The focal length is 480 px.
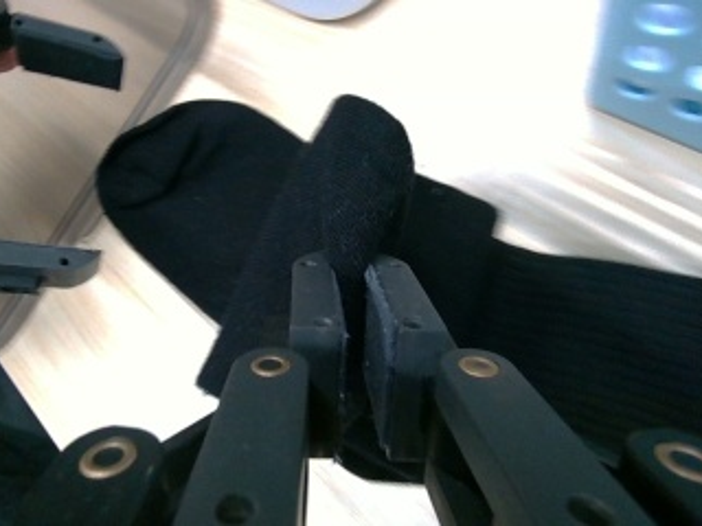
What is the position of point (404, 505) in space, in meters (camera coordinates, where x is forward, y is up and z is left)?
(0.156, -0.078, -0.017)

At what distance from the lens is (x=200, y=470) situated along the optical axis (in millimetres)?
49

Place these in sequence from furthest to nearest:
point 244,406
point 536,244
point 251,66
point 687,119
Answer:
point 251,66
point 536,244
point 687,119
point 244,406

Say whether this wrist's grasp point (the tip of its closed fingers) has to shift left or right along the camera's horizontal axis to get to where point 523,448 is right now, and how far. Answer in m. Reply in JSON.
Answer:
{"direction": "right", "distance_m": 0.022}

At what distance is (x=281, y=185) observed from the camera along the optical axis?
7.67 inches

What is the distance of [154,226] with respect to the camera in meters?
0.207

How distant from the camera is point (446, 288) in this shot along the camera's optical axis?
15.5 cm

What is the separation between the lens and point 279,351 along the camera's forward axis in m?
0.070

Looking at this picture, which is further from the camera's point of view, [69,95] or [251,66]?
[69,95]

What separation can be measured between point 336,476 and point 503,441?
0.408ft

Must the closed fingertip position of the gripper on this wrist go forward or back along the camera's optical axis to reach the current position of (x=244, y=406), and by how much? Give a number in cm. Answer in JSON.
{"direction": "back", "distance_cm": 5.3}

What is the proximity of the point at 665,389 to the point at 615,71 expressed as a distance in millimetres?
86

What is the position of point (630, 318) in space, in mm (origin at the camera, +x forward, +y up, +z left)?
(146, -16, -80)

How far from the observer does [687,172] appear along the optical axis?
0.505 ft

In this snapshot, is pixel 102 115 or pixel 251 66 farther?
pixel 102 115

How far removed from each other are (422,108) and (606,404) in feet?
0.384

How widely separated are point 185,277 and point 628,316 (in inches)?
6.34

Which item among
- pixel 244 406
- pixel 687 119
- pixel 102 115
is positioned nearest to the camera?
pixel 244 406

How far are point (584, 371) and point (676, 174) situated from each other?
0.225 ft

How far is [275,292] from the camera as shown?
0.356ft

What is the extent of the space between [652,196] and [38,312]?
10.40 inches

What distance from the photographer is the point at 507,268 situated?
158mm

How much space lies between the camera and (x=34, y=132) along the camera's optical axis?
0.256 meters

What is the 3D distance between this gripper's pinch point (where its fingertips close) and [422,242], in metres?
0.059

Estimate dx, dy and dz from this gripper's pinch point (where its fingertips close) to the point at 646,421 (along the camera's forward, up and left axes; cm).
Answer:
(0.8, -3.2, -7.3)

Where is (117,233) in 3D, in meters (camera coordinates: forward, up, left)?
(0.219, 0.014, 0.113)

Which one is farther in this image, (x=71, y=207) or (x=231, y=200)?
(x=71, y=207)
